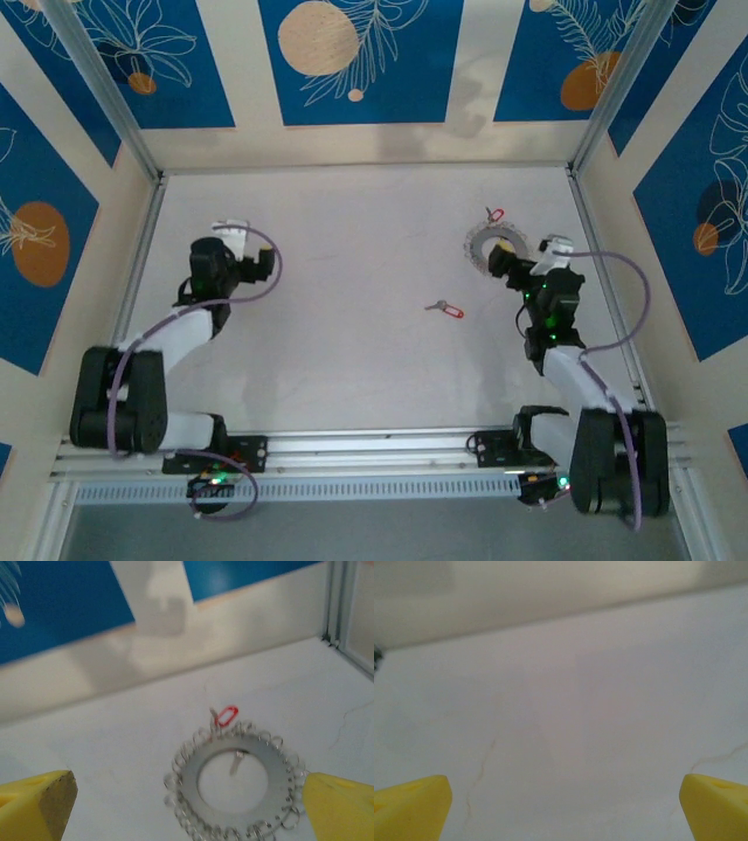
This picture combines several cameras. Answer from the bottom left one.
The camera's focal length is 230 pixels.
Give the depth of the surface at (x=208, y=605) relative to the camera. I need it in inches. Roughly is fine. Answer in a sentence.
From the lens, the surface at (x=208, y=605) is about 18 inches away.
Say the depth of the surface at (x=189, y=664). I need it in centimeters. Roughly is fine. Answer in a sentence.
Seen from the camera, the surface at (x=189, y=664) lies at a depth of 54 centimeters.
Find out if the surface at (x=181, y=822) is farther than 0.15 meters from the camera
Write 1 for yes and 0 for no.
1
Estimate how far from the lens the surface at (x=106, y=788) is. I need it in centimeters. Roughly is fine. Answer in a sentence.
The distance from the camera to the surface at (x=106, y=788) is 33 centimeters.
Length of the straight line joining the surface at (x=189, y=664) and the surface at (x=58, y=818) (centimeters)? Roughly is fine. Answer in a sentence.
The segment joining the surface at (x=189, y=664) and the surface at (x=58, y=818) has a length of 48 centimeters.
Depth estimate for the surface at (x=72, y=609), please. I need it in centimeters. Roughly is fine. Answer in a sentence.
The distance between the lens and the surface at (x=72, y=609) is 46 centimeters.
